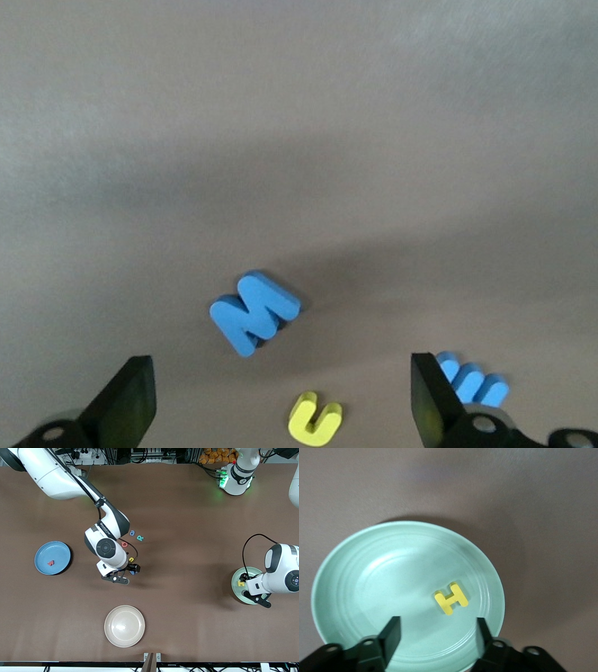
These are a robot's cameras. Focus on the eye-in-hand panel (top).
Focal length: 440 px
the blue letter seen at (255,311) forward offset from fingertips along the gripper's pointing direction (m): 0.046
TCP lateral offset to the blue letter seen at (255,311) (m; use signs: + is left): +0.016
